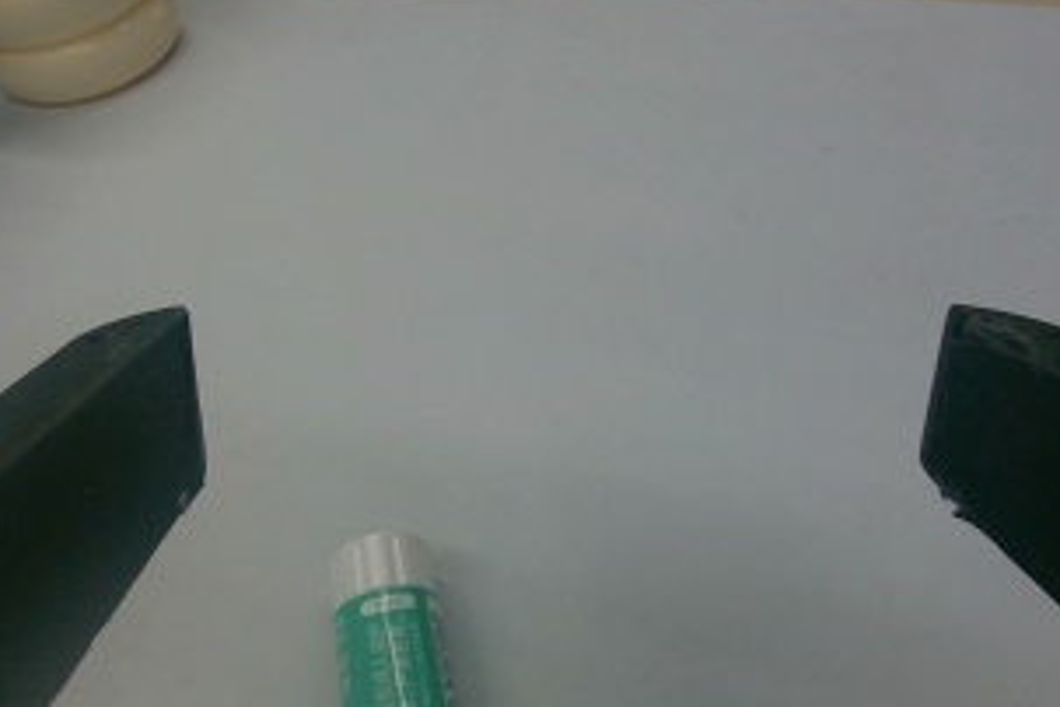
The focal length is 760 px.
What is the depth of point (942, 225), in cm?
26.1
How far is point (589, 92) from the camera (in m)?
0.341
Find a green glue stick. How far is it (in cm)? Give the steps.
Position in the image: (400, 631)
Opposite edges: (336, 625), (437, 617)
Span in pixels = sqrt((437 - 336)**2 + (625 - 617)**2) = 101 px
True span ~ 2.4 cm
Depth = focal length * true span / span in pixels = 760 * 2.4 / 101 = 18.1 cm
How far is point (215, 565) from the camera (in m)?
0.210
